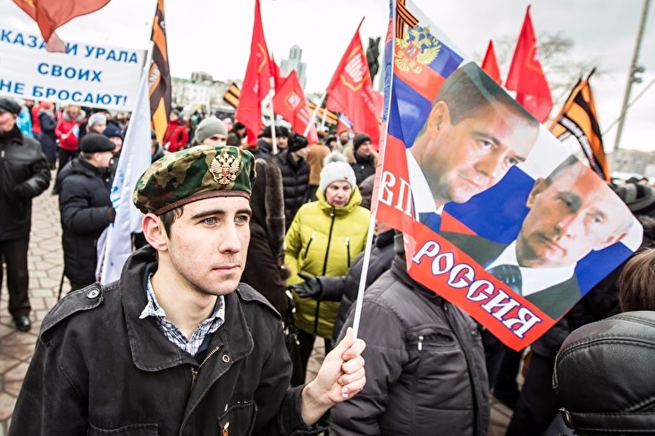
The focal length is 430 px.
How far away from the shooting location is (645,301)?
1441 millimetres

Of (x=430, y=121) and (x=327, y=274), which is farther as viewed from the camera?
(x=327, y=274)

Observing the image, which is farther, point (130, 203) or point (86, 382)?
point (130, 203)

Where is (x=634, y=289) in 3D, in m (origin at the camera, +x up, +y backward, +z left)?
(-0.25, -1.49, -1.09)

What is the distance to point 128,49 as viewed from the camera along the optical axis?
13.7 feet

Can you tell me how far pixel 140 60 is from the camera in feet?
13.9

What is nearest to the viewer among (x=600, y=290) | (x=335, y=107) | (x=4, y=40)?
(x=600, y=290)

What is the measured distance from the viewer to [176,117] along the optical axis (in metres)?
11.6

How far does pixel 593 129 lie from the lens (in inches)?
167

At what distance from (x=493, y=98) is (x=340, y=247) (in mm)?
1983

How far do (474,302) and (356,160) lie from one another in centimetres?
575

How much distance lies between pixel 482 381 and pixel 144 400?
5.09 ft

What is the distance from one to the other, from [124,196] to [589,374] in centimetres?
300

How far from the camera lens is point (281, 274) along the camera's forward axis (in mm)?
3241

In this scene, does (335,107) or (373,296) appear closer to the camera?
(373,296)

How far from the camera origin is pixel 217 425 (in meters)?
1.40

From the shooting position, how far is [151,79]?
3.65 meters

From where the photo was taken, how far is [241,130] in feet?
27.8

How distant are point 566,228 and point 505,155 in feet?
1.54

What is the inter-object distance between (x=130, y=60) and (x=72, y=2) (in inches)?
42.9

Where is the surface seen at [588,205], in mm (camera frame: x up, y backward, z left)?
(60, -1931, -1194)

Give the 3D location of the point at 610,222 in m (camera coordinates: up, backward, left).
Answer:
(-0.02, -1.94, -1.31)

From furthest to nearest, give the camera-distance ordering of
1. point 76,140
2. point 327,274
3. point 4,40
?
point 76,140, point 4,40, point 327,274
